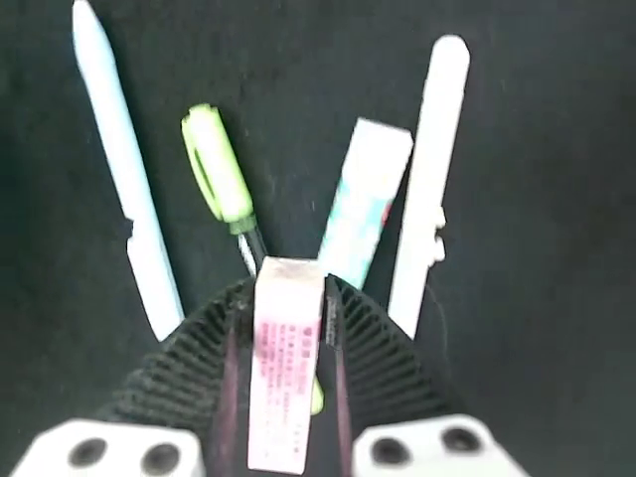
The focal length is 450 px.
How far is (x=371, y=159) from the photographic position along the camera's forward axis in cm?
16.6

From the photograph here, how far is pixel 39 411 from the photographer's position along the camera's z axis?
21.0 centimetres

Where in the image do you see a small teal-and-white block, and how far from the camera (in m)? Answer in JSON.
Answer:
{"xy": [363, 200], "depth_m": 0.170}

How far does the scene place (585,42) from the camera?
0.529 ft

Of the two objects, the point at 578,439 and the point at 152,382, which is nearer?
the point at 152,382

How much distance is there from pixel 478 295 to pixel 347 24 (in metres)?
0.123

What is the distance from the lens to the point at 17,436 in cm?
21.4

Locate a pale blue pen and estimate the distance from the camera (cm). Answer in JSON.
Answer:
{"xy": [117, 169], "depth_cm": 16.9}

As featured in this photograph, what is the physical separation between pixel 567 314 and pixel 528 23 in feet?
0.403

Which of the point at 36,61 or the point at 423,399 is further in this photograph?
the point at 36,61

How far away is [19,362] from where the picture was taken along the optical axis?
0.659 ft

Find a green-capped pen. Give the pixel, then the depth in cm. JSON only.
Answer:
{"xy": [217, 177], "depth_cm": 16.7}

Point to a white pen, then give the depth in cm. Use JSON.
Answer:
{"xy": [430, 179], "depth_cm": 17.5}

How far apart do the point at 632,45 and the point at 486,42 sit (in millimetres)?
54

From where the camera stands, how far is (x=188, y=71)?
0.161 metres

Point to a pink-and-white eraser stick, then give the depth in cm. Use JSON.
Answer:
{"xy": [282, 398], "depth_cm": 12.9}

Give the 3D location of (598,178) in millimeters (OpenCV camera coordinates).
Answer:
(113, -21, 179)

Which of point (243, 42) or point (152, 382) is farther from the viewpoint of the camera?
point (243, 42)

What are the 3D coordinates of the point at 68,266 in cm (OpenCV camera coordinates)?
(-10.1, 1.4, 18.6)

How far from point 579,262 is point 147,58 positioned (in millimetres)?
189

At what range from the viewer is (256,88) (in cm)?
16.4

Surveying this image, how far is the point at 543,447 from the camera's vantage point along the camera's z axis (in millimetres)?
224
